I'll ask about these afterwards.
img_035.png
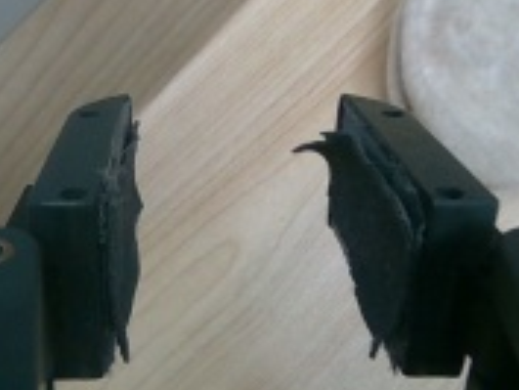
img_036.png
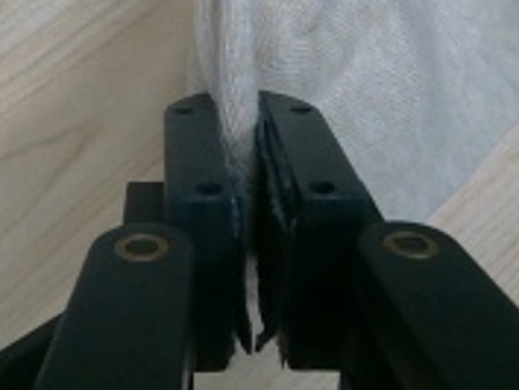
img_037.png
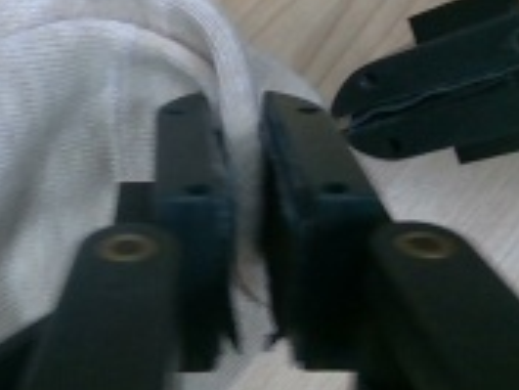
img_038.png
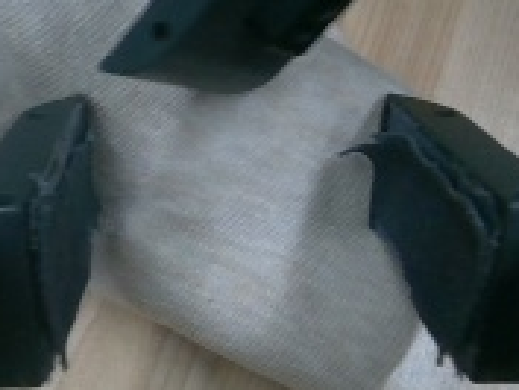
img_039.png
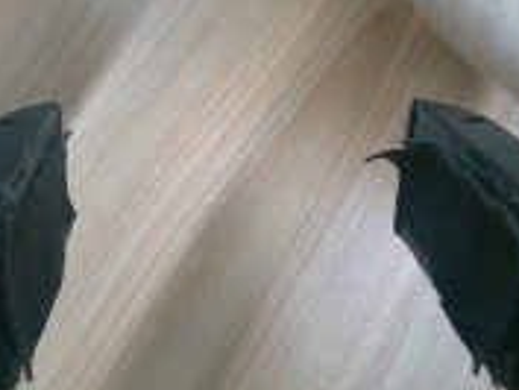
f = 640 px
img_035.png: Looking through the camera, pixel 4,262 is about 7.2 centimeters away.
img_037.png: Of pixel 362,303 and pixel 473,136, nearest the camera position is pixel 362,303.
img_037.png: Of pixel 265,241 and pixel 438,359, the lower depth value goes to pixel 438,359.
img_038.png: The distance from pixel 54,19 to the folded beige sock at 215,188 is 3.6 centimeters.
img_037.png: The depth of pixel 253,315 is 10.0 centimeters.
